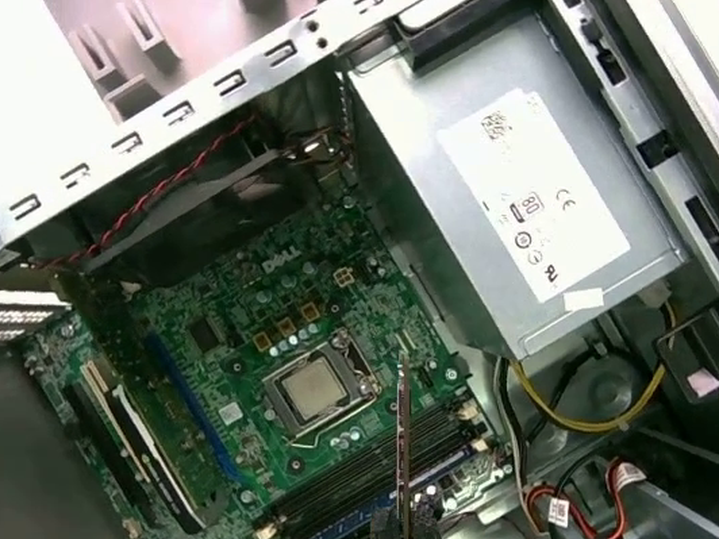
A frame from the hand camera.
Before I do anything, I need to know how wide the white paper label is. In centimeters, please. 4.3 centimetres.
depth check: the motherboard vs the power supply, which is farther The motherboard.
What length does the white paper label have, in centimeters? 7.8 centimetres.
